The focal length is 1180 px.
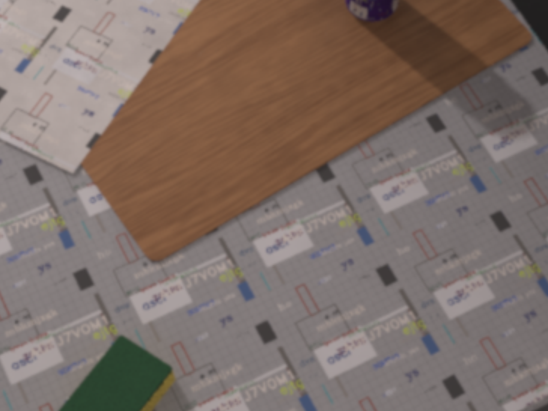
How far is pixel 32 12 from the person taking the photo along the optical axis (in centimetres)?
152.5

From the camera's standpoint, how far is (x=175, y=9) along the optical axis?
152.2 centimetres

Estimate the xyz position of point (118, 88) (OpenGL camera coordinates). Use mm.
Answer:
(-188, 142, -1466)

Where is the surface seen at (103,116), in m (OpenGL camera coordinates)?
(-0.203, 0.106, -1.447)

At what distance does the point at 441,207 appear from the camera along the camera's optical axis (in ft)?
4.510

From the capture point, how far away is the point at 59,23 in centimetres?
151.6

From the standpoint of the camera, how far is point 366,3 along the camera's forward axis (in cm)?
146.9

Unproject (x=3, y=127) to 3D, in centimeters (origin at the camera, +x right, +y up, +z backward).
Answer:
(-31.9, 9.2, -144.4)

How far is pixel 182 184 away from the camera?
1.398 metres

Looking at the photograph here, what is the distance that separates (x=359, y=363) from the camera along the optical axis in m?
1.283

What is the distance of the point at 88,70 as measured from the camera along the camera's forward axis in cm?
148.1

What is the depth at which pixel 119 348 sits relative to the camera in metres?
1.265
